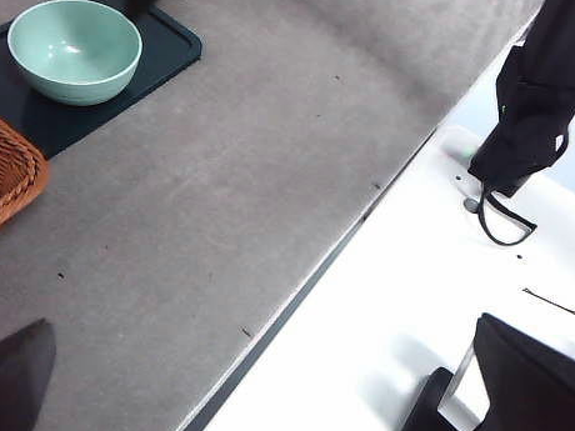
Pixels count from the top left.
Looking at this photo, what's the depth of the spot at pixel (x=345, y=289)? Measure in inches. 20.3 in
Estimate the camera's range to the spot at pixel (x=306, y=411). Measure in inches. 17.6 in
How much extra distance from the camera does the spot at pixel (x=481, y=210) have compared with the spot at pixel (x=3, y=239)? Measure in inches. 5.4 in
